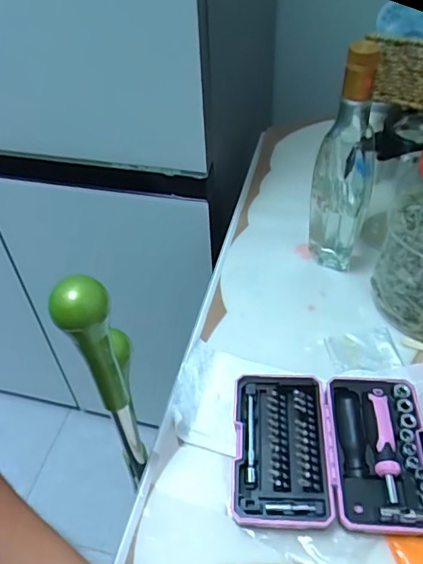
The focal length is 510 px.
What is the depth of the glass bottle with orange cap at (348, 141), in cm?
61.3
